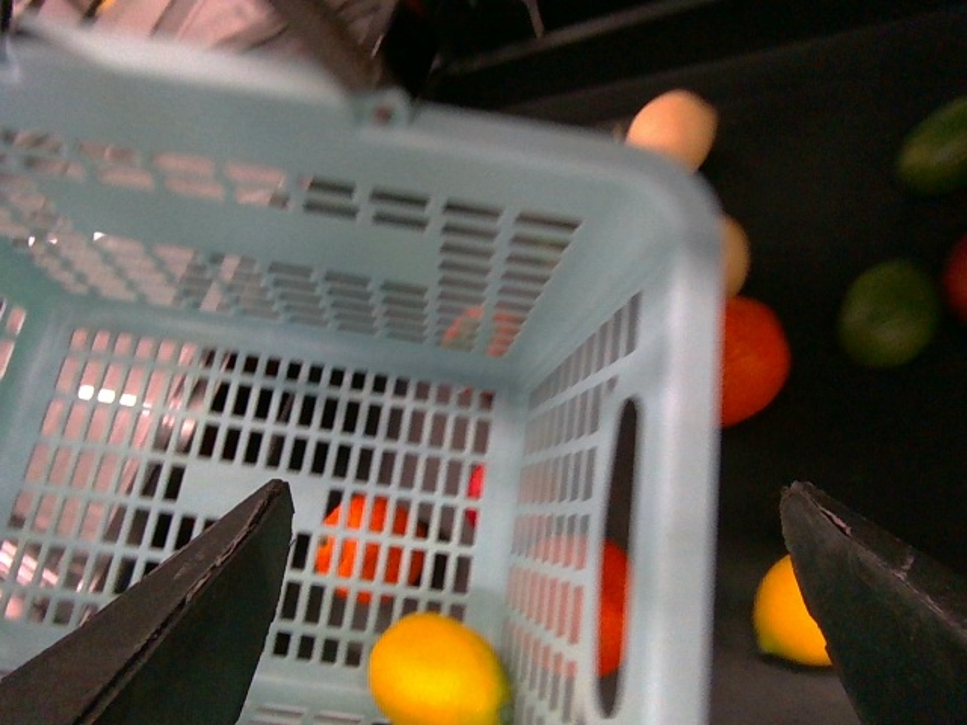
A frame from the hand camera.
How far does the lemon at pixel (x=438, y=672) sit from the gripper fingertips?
Close to 23.1 centimeters.
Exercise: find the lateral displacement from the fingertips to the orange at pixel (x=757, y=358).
My estimate is 17.9 centimeters right.
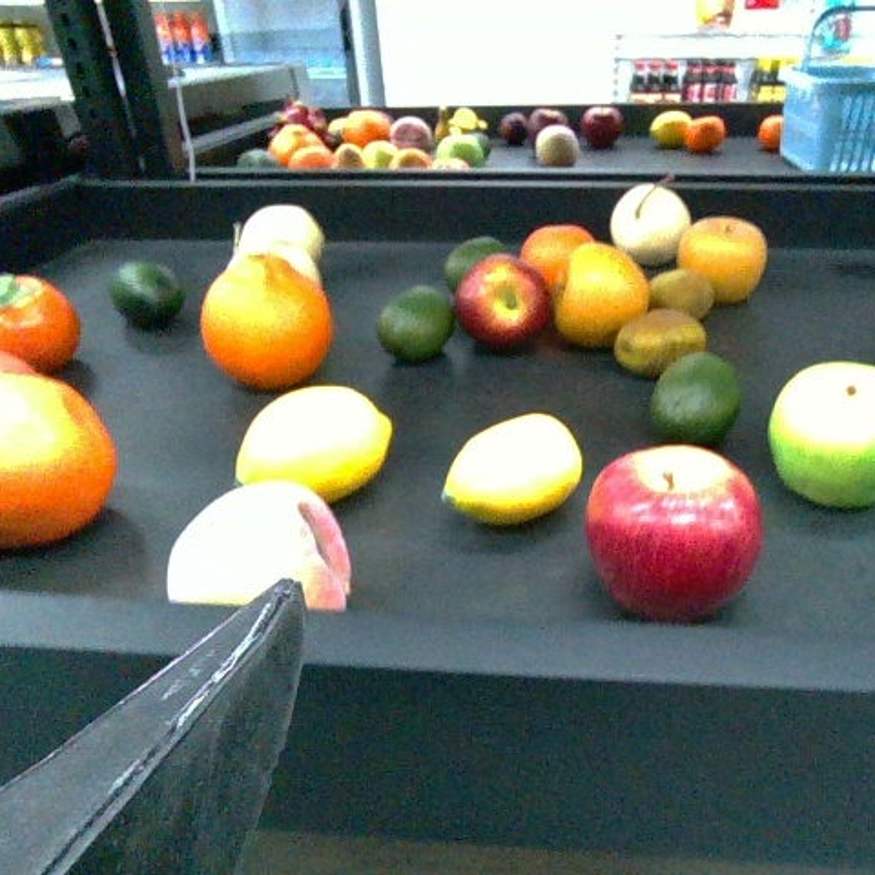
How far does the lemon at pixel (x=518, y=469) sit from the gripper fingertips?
Close to 30.1 centimeters.
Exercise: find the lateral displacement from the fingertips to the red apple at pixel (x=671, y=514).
My estimate is 5.1 centimeters right.
